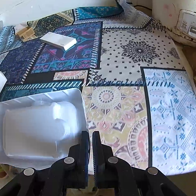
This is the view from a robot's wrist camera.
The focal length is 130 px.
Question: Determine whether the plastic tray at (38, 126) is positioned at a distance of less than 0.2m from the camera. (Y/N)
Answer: Y

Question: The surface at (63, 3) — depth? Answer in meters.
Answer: approximately 0.424m

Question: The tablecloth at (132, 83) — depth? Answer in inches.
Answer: approximately 10.2in

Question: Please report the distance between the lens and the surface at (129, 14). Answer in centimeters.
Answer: approximately 36.6cm

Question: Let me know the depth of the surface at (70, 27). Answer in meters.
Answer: approximately 0.438m

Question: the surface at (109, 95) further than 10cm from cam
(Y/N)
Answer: Y

